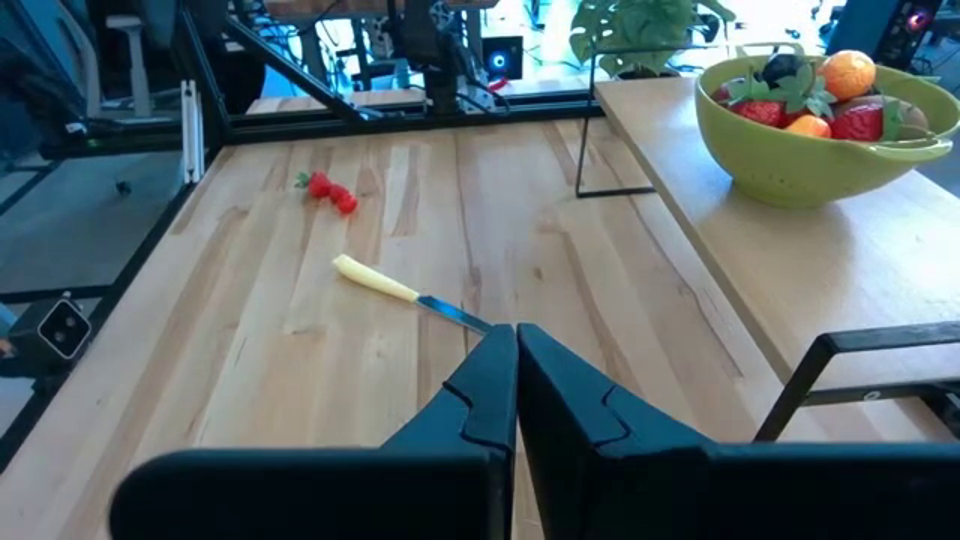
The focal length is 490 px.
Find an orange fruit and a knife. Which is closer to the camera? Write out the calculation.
Orange fruit: at (848, 69), depth ~ 28.9 cm
Knife: at (362, 275), depth ~ 51.1 cm
Comparison: 28.9 < 51.1
Answer: orange fruit
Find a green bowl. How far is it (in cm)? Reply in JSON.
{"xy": [791, 170], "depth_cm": 28.8}
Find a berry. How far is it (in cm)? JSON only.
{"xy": [858, 125], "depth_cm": 27.4}
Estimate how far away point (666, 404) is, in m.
0.393
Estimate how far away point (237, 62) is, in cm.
75.5
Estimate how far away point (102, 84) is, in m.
0.745
